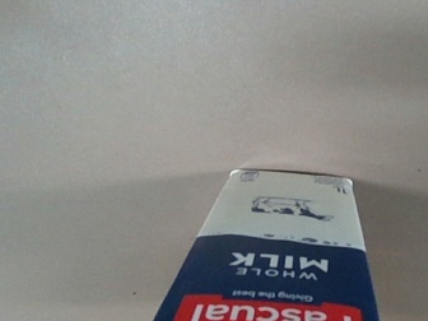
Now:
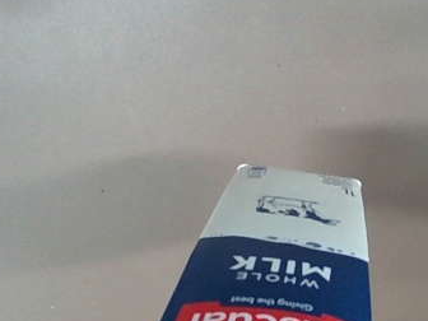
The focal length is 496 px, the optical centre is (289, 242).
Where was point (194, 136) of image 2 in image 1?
hidden
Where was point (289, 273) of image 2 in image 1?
moved
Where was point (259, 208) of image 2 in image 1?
moved
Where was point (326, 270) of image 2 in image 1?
moved
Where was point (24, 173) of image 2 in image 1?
[30, 255]
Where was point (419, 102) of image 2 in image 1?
out of view
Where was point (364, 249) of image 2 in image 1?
moved
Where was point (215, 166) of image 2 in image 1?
hidden
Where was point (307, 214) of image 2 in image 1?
moved
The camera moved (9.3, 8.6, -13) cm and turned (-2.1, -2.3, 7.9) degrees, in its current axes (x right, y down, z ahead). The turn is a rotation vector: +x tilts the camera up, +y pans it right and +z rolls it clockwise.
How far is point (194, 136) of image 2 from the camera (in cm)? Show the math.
In image 1: hidden, so can't triangulate
Estimated depth ≈ 45.3 cm
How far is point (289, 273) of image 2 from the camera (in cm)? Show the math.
In image 1: it moved, so can't triangulate
Estimated depth ≈ 17.2 cm
